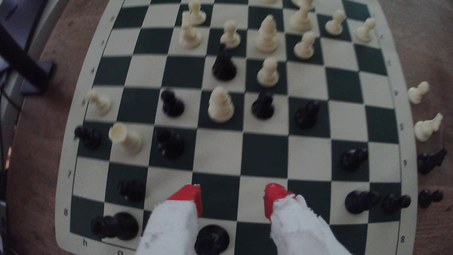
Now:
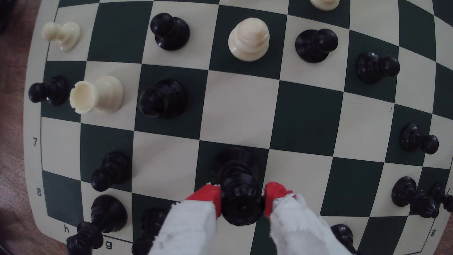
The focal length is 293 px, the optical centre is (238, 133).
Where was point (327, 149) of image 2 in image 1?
[282, 174]
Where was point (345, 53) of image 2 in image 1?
[286, 111]
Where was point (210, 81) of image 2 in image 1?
[198, 135]
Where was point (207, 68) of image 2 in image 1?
[196, 127]
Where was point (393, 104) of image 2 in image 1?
[330, 139]
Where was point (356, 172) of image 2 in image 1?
[307, 190]
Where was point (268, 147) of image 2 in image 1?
[239, 175]
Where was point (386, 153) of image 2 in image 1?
[332, 174]
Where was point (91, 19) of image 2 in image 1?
[118, 97]
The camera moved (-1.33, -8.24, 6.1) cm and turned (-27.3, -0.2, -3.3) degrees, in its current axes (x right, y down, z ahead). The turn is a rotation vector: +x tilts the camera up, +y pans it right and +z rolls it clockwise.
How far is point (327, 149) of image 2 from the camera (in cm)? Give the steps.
In image 1: (282, 174)
Lens distortion: small
With the camera's turn undone = (282, 174) rotated by (27.3, 0.2, 3.3) degrees = (287, 33)
Shift in y = 33 - 149 = -116 px
Pixels from centre = 33 - 133 = -100 px
Depth = (focal length · move down - pixels from centre · move ahead) / shift = (293 · (-8.24) - (-100) · 6.1) / (-116) = (-2414.32 - (-610)) / (-116) = -1804.32 / (-116) = 15.6 cm
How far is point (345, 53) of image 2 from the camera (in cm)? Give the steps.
In image 1: (286, 111)
Lens distortion: too large to triangulate
Depth by eye ≈ 14.9 cm
